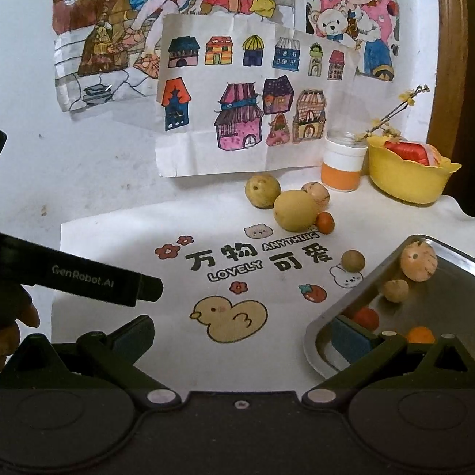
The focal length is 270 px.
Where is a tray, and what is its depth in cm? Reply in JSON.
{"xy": [467, 300], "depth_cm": 25.5}
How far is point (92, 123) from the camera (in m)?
0.319
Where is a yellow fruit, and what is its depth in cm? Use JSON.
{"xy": [353, 261], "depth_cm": 30.0}
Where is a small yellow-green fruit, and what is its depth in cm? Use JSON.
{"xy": [294, 206], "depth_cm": 34.8}
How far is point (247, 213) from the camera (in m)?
0.411
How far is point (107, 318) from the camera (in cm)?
24.4
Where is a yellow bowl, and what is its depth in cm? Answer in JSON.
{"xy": [408, 180], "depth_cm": 42.2}
